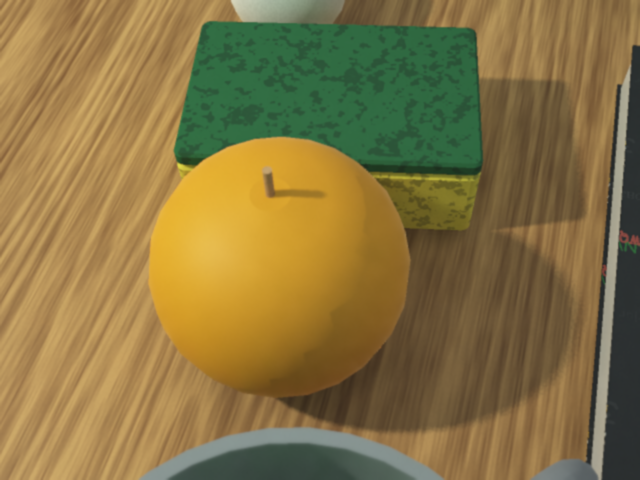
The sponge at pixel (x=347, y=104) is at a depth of 27 cm.
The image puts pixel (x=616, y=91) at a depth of 33 cm.
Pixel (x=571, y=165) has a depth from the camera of 31 cm.
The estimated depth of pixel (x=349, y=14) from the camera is 36 cm.
